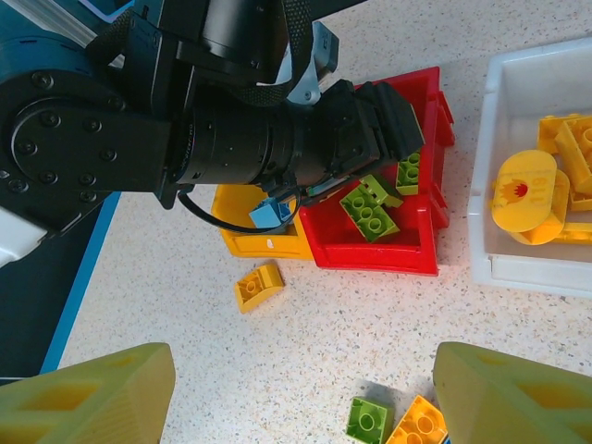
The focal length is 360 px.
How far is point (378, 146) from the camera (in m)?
0.242
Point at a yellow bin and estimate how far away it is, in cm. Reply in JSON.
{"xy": [264, 242], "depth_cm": 40.8}
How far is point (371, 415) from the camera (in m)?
0.300
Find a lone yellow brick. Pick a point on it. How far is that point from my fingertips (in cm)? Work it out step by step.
Where the fingertips would meet: at (302, 360), depth ~ 9.3 cm
Lone yellow brick: at (257, 284), depth ~ 42.6 cm
Ahead = object depth - fingertip depth = 42.6 - 9.3 = 33.3 cm
Right of the fingertips ~ -4.8 cm
Down from the fingertips ~ 3.4 cm
Distance = sqrt(ahead**2 + right**2 + down**2) = sqrt(33.3**2 + (-4.8)**2 + 3.4**2) = 33.8 cm
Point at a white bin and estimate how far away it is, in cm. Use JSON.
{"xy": [518, 268], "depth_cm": 26.3}
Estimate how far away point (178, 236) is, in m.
0.568
